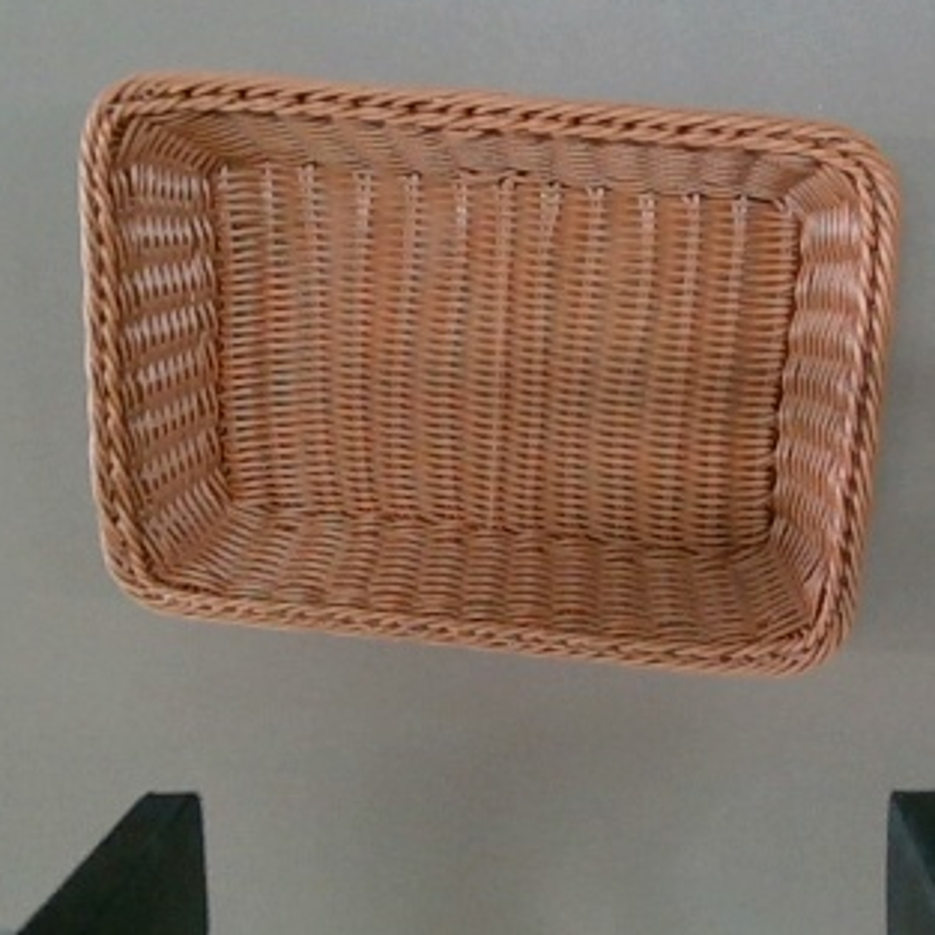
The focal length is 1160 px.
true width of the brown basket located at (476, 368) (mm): 329
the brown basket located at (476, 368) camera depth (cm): 55
